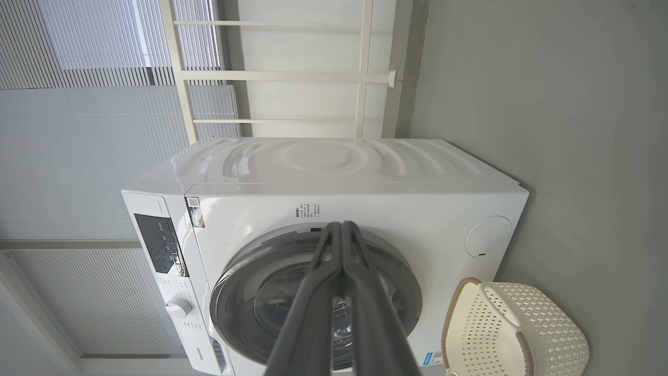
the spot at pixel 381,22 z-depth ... 38 inches
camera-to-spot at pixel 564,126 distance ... 16 inches
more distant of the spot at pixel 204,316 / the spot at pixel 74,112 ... the spot at pixel 74,112
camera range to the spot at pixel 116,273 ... 52 inches
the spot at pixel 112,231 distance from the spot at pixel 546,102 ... 68 inches
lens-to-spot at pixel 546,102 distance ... 18 inches
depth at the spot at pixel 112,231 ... 49 inches
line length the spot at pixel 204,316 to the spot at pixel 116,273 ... 45 inches
